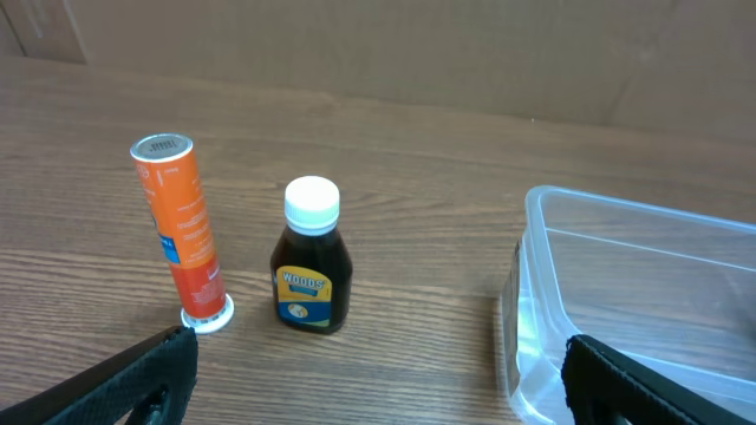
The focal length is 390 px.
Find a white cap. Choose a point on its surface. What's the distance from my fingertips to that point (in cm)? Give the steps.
Where the fingertips would meet: at (375, 349), depth ≈ 9.5 cm
White cap: at (311, 190), depth ≈ 20.8 cm
Forward = object depth − fingertip depth = 20.8 − 9.5 = 11.3 cm
Right of the fingertips ≈ -3.6 cm
Down from the fingertips ≈ -4.6 cm
Total distance = √(forward² + right² + down²) = √(11.3² + (-3.6)² + (-4.6)²) = 12.7 cm
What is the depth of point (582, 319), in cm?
30.3
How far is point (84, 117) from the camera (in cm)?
45.4
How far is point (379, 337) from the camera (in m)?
0.27
